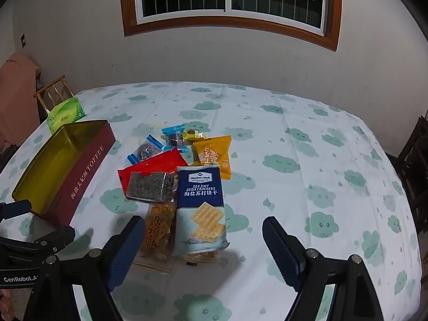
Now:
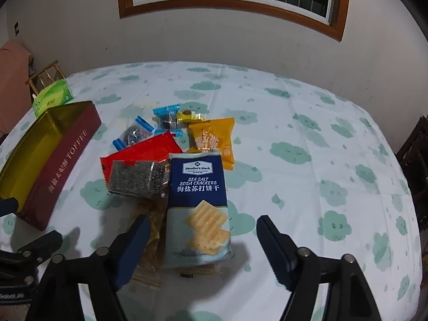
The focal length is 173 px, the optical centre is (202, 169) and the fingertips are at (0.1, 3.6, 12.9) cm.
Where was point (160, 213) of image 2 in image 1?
[171, 213]
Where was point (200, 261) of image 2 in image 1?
[203, 248]
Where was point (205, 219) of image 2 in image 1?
[206, 216]
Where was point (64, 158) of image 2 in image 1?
[84, 169]
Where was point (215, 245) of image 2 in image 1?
[214, 235]
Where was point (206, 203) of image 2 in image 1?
[207, 204]
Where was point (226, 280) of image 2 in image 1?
[225, 268]
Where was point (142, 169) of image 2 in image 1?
[156, 178]
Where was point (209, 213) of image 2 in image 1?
[209, 211]
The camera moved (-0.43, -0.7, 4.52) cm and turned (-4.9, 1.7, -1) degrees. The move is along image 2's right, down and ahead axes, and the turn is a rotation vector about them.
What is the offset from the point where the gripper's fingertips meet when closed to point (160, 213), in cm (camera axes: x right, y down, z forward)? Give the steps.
Same point in image 1: (171, 213)
Lens distortion: small
Corrected for the turn = (171, 213) rotated by (4.9, -1.7, 1) degrees = (166, 197)
Parallax in y = 197 − 213 = -16 px
Pixels from centre = 197 − 169 = 28 px
Depth = (focal length × move down − pixels from centre × move ahead) ÷ parallax = (173 × (-0.7) − 28 × 4.52) ÷ (-16) = (-121.1 − 126.56) ÷ (-16) = -247.66 ÷ (-16) = 15.5 cm
Right of the camera ≈ -4.0 cm
Down from the camera ≈ 4.2 cm
From the fingertips = (right, down, depth) − fingertips = (-4.0, 4.2, 15.5) − (0.1, 3.6, 12.9) = (-4.1, 0.6, 2.6) cm
Between the fingers? no
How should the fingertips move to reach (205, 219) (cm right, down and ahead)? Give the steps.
Same point in image 1: (206, 216)
Lens distortion: small
Corrected for the turn = (206, 216) rotated by (4.9, -1.7, 1) degrees = (200, 200)
Parallax in y = 200 − 219 = -19 px
Pixels from centre = 200 − 169 = 31 px
Depth = (focal length × move down − pixels from centre × move ahead) ÷ parallax = (173 × (-0.7) − 31 × 4.52) ÷ (-19) = (-121.1 − 140.12) ÷ (-19) = -261.22 ÷ (-19) = 13.7 cm
Right of the camera ≈ 0.3 cm
Down from the camera ≈ 4.1 cm
From the fingertips = (right, down, depth) − fingertips = (0.3, 4.1, 13.7) − (0.1, 3.6, 12.9) = (0.2, 0.5, 0.8) cm
Between the fingers? maybe
